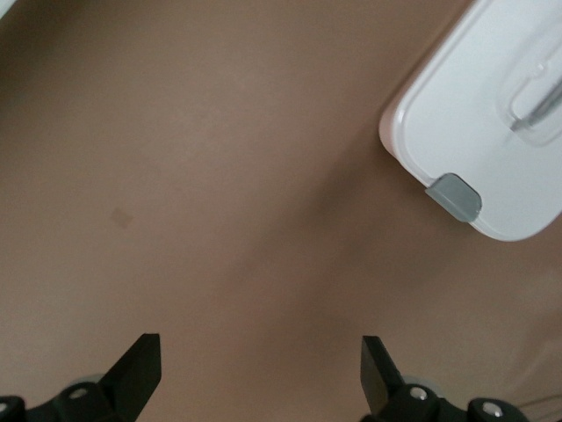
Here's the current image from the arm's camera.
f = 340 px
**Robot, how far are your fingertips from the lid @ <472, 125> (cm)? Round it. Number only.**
33

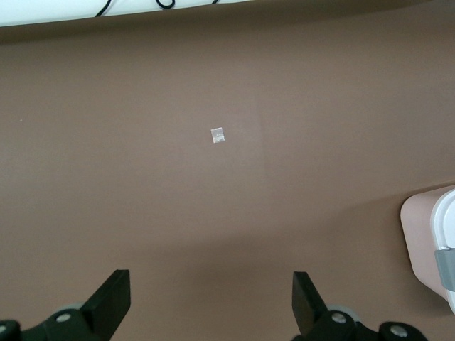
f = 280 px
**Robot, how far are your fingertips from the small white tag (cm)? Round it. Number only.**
43

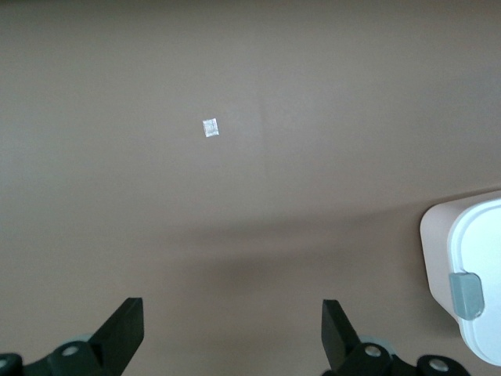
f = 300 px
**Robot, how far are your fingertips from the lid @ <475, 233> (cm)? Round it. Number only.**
38

